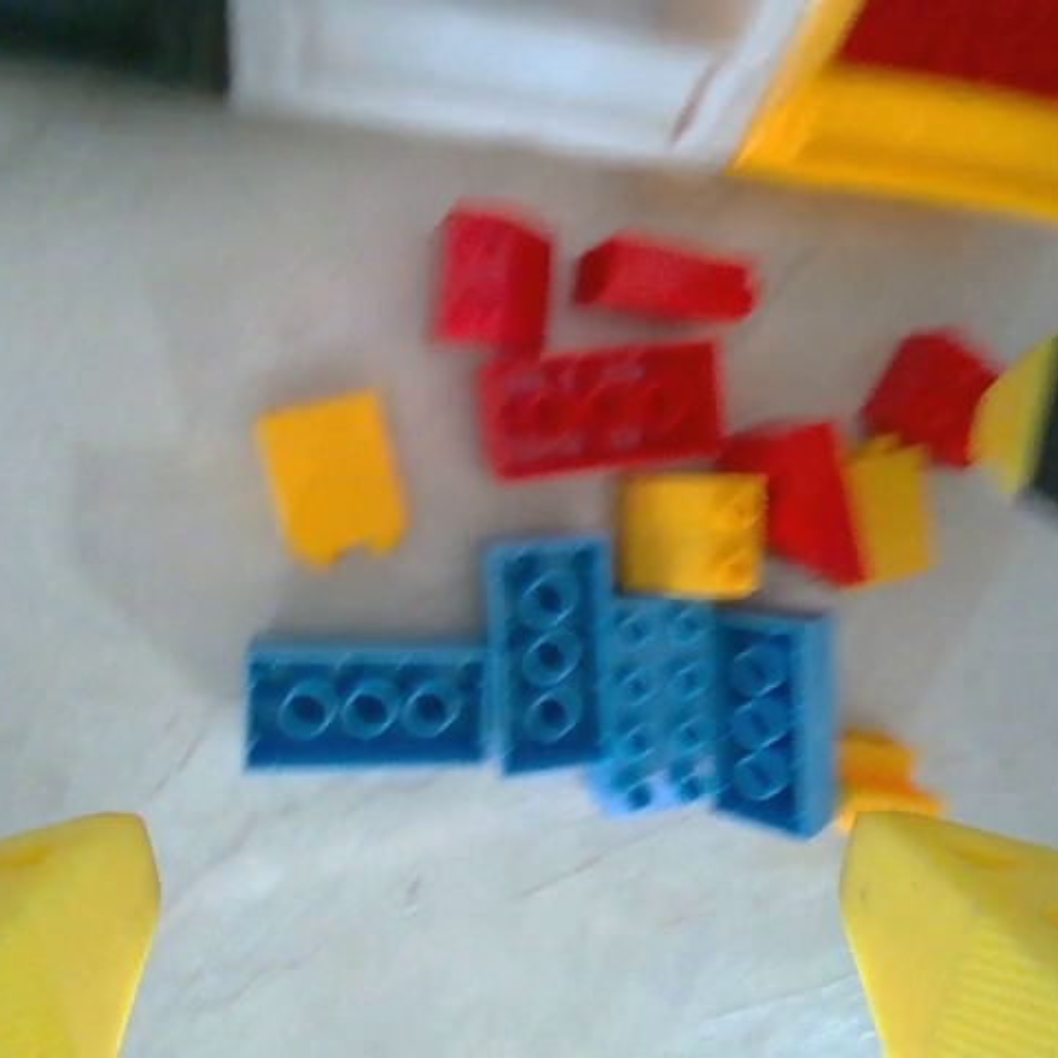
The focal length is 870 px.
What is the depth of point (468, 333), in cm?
21.1
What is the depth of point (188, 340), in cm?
22.4
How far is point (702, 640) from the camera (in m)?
0.243
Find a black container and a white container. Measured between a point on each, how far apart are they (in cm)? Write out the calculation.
Black container: at (23, 34), depth ≈ 17.7 cm
White container: at (486, 67), depth ≈ 19.1 cm
Difference across the image ≈ 9.6 cm
Depth difference = 19.1 - 17.7 = 1.4 cm
Total distance = sqrt(difference across the image^2 + depth difference^2) = sqrt(9.6^2 + 1.4^2) = 9.7 cm
